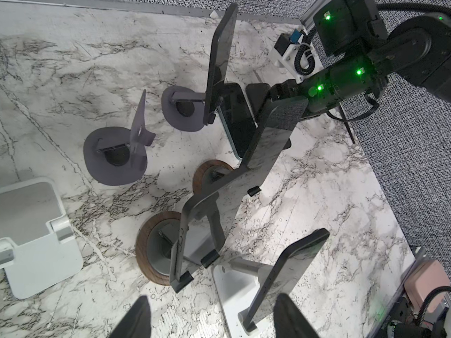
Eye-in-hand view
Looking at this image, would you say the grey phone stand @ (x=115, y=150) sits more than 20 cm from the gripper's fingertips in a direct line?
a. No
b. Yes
b.
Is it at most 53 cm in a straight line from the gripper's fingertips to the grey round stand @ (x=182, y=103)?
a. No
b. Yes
b.
